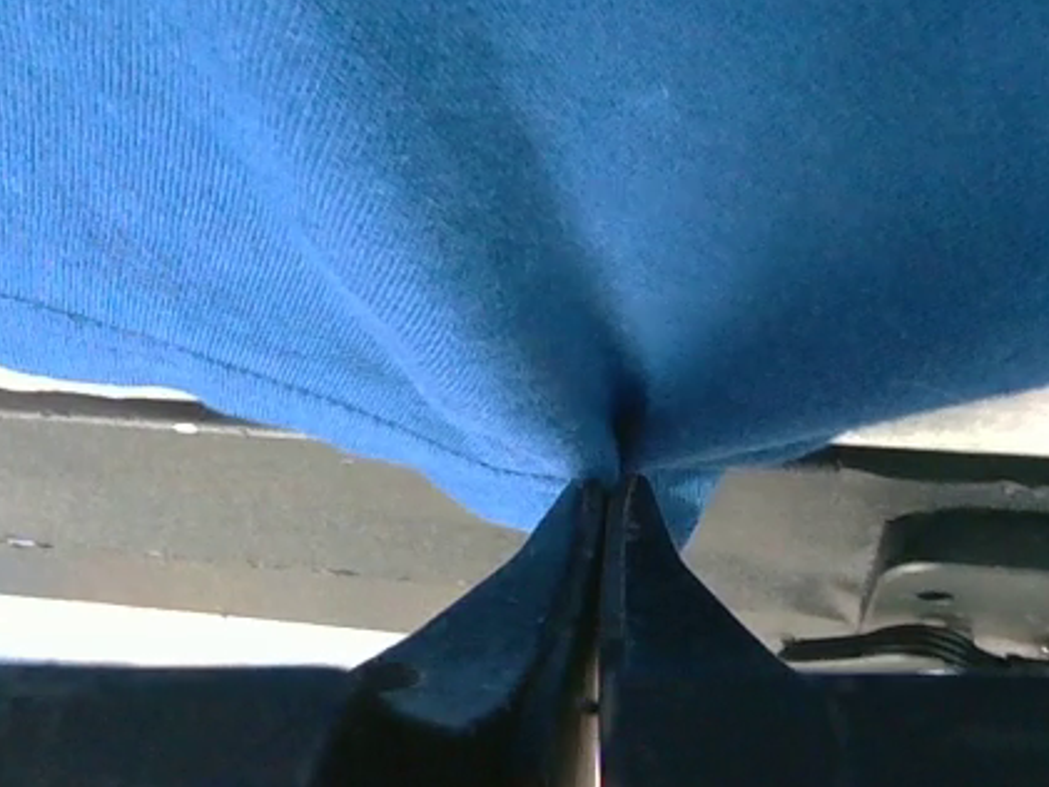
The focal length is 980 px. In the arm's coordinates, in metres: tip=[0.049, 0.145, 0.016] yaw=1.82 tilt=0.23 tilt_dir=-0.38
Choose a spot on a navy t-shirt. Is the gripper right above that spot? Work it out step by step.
Navy t-shirt: at (651, 80)
Spot straight below the gripper: (617, 456)
Error right in the picture ≈ 0.005 m
Error up in the picture ≈ 0.078 m
Picture right, in the arm's axes = (cos(yaw), sin(yaw)) = (cos(1.82), sin(1.82)) = (-0.247, 0.969)
Picture up, in the arm's axes = (-sin(yaw), cos(yaw)) = (-0.969, -0.247)
Move = error right × picture right + error up × picture up = 0.005 × (-0.247, 0.969) + 0.078 × (-0.969, -0.247) = (-0.077, -0.014) m
New position = tip + move = (0.049, 0.145) + (-0.077, -0.014) = (-0.028, 0.131) m
Distance to move = √((-0.077)² + (-0.014)²) = 0.078 m
Lined up (within 0.02 m)? 0.078 ≥ 0.02, so no
